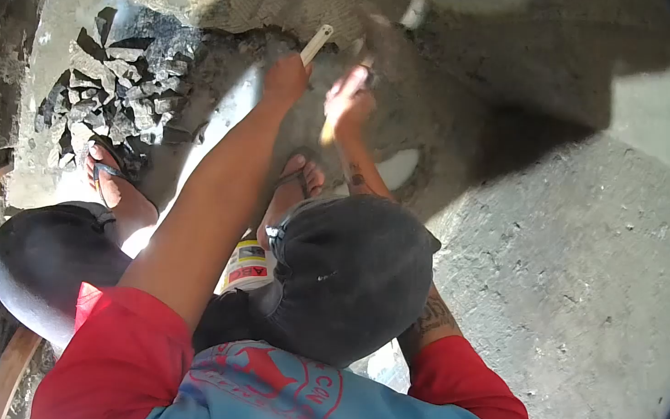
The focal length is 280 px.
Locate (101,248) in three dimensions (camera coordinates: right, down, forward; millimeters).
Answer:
(-242, 44, 217)

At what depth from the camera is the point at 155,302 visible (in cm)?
15.0

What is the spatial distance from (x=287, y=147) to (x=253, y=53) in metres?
0.237

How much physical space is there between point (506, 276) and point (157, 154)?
926 millimetres

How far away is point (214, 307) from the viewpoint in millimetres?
401

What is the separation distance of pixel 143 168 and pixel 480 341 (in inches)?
38.31

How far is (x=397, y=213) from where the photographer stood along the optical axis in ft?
0.690

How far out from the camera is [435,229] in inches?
34.04

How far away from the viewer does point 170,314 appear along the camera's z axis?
0.156 meters

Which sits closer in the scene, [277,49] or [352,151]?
[352,151]

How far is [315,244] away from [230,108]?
0.487m

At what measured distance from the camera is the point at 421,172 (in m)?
0.784

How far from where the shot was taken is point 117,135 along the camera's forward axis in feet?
1.562

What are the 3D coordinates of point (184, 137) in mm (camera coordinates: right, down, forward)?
(-338, -166, 559)

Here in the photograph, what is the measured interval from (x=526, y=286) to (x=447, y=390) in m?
0.506

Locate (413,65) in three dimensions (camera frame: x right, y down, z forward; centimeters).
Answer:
(20.8, -35.5, 62.2)

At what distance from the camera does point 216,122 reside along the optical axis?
1.877 ft

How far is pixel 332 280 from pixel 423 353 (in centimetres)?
17.6

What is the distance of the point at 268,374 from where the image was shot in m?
0.238
